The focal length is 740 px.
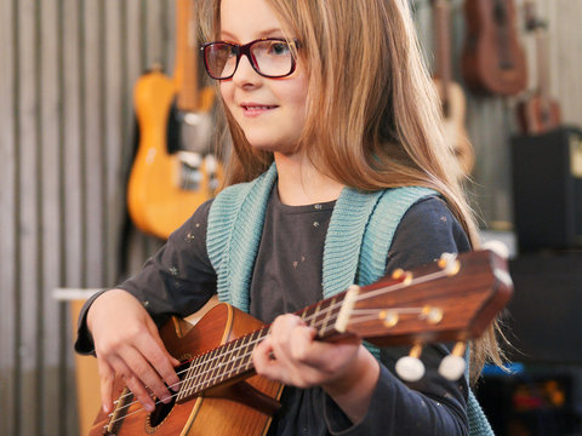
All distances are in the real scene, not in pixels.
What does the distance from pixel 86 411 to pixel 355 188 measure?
5.05 ft

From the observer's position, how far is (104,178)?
2.65 m

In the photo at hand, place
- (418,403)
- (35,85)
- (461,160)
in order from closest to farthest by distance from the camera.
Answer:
(418,403) < (35,85) < (461,160)

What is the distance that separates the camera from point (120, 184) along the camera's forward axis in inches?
105

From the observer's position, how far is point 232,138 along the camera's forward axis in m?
1.09

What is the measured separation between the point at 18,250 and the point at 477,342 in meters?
1.93

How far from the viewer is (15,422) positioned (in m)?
2.43

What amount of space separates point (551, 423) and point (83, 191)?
7.57 ft

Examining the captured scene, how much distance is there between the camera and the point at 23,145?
2.48m

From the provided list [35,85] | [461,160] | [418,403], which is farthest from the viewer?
[461,160]

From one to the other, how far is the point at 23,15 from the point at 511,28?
2199mm

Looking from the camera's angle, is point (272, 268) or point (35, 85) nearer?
point (272, 268)

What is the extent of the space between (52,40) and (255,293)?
1.94 metres

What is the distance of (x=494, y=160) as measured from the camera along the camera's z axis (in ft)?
12.4

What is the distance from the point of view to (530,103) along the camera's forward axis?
3.67m

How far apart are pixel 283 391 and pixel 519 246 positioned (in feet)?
7.64

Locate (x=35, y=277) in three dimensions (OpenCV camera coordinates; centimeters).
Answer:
(-88, 21, 249)

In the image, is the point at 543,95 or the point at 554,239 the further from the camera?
the point at 543,95

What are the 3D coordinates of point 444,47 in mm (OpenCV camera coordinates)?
(690, -768, 3358)

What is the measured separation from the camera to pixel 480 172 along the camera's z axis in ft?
12.2

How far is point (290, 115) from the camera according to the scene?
2.88 feet

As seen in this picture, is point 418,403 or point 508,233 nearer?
point 418,403

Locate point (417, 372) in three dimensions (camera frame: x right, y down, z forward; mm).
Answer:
(94, 115, 552)
